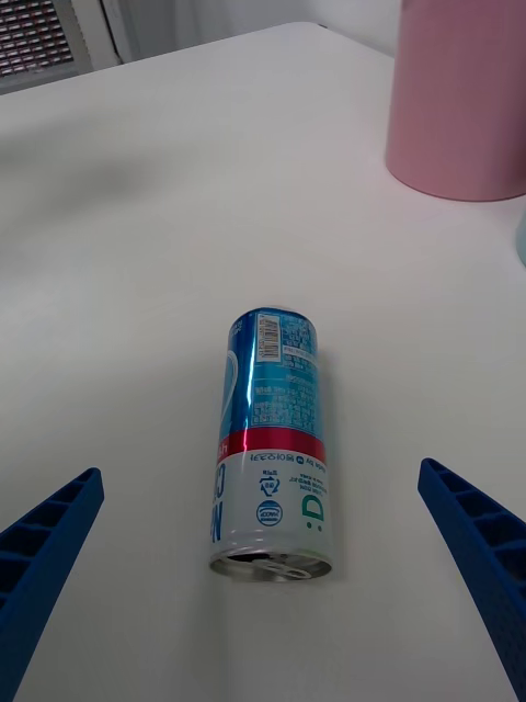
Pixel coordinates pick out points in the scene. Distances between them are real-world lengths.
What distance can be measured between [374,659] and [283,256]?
269 mm

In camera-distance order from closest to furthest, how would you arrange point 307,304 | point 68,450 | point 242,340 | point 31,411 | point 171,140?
point 242,340 < point 68,450 < point 31,411 < point 307,304 < point 171,140

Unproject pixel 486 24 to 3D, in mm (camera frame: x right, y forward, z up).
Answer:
(150, 281, 217)

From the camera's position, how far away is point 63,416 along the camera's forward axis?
26.8 centimetres

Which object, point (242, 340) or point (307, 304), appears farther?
point (307, 304)

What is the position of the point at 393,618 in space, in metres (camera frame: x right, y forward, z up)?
(0.059, 0.184, -0.114)

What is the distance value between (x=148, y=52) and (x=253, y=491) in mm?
2408

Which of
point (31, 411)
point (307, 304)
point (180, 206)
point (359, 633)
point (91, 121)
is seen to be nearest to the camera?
point (359, 633)

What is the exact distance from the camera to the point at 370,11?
62.5 cm

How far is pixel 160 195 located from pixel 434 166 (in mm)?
254

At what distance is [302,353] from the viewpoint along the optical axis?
226mm

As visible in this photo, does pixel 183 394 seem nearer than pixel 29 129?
Yes

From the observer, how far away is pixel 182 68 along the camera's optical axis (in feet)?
2.17

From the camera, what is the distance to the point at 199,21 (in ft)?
4.16

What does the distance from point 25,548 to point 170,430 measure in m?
0.15

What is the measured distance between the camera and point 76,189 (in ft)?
1.47

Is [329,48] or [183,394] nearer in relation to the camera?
[183,394]

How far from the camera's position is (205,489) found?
230mm

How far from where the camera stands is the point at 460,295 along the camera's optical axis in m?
0.30

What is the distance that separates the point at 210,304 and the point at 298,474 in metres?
0.17

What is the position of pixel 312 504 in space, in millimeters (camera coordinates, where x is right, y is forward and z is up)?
(22, 177, -62)

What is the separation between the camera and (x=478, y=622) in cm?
18.0

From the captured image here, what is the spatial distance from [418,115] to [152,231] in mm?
244
